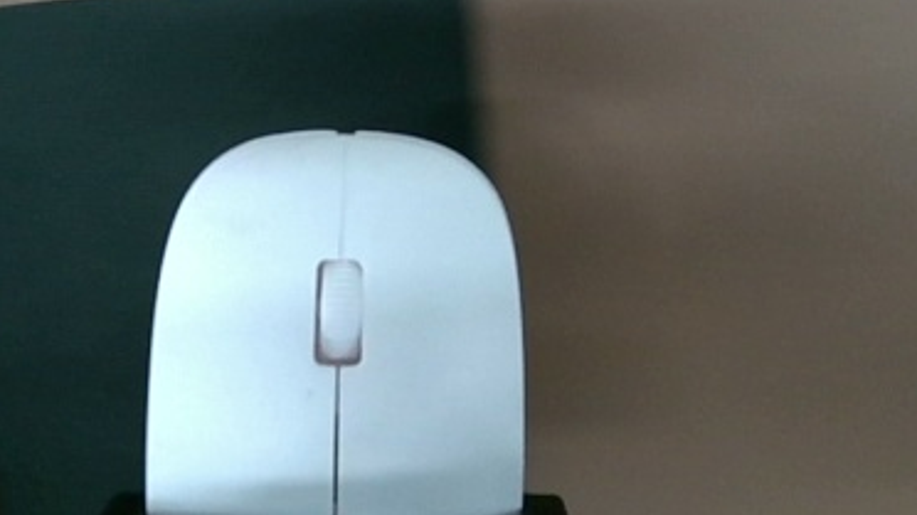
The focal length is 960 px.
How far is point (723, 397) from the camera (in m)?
0.27
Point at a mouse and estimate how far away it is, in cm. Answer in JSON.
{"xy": [334, 393], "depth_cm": 14.0}
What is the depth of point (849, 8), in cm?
23.2
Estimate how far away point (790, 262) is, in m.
0.25
